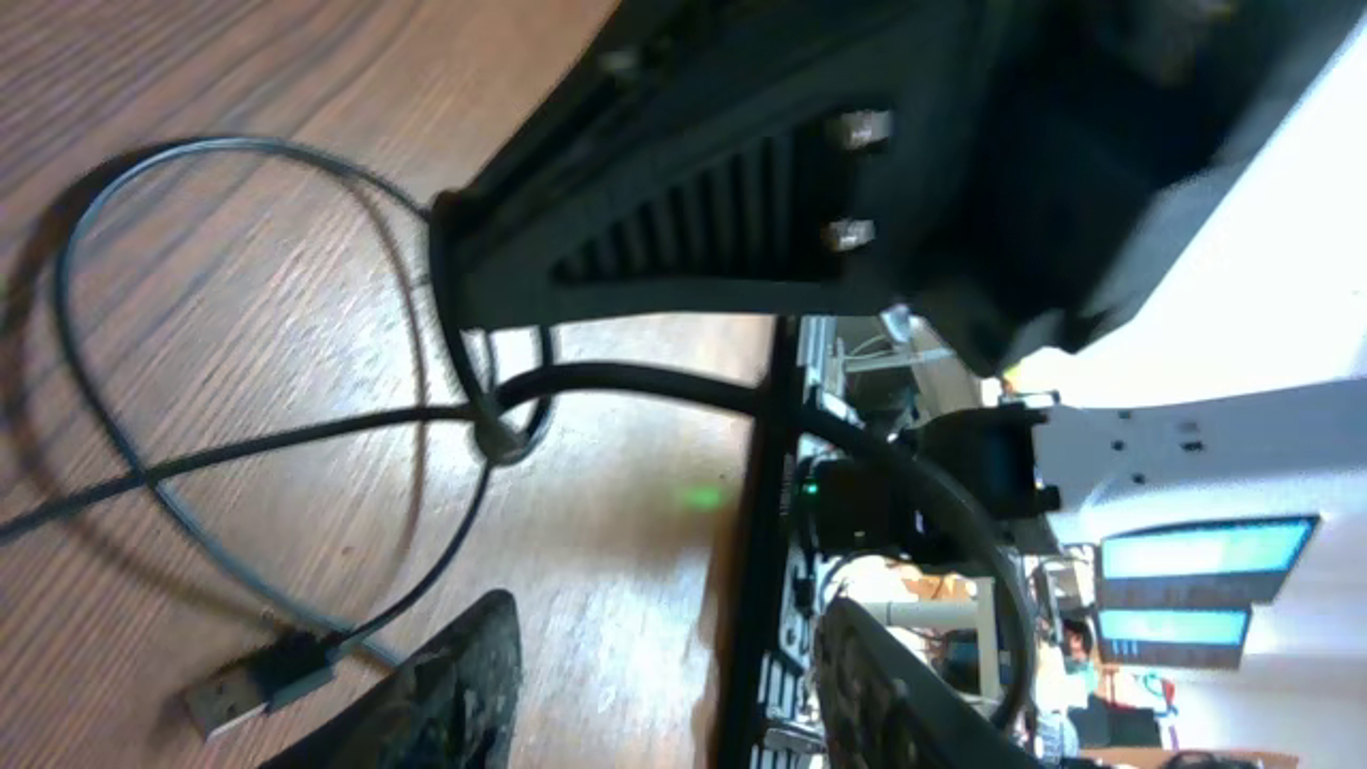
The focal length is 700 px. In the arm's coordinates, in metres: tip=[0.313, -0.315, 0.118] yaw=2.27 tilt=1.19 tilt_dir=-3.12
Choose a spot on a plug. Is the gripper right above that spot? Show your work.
Plug: pixel (253, 686)
Where the gripper would land: (206, 629)
Offset right in the picture ≈ 0.012 m
Offset up in the picture ≈ -0.012 m
Picture right, in the arm's axes = (cos(yaw), sin(yaw)) = (cos(2.27), sin(2.27)) = (-0.644, 0.765)
Picture up, in the arm's axes = (-sin(yaw), cos(yaw)) = (-0.765, -0.644)
Move = offset right × picture right + offset up × picture up = 0.012 × (-0.644, 0.765) + (-0.012) × (-0.765, -0.644) = (0.001, 0.017) m
Target = tip + move = (0.313, -0.315) + (0.001, 0.017) = (0.314, -0.298) m
Distance to move = √(0.001² + 0.017²) = 0.017 m
Lined up (within 0.02 m)? 0.017 < 0.02, so yes
